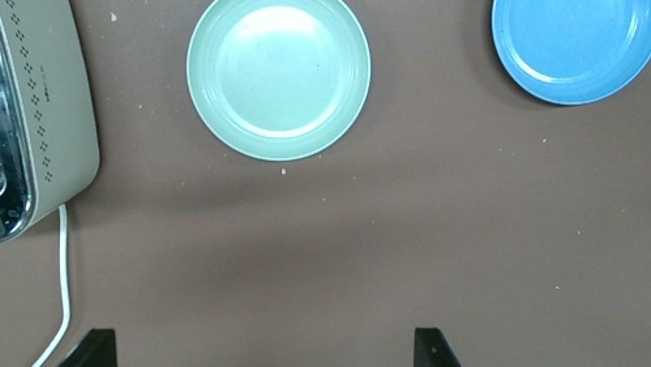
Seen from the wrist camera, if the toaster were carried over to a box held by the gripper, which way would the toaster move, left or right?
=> right
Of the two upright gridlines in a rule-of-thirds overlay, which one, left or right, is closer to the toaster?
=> left
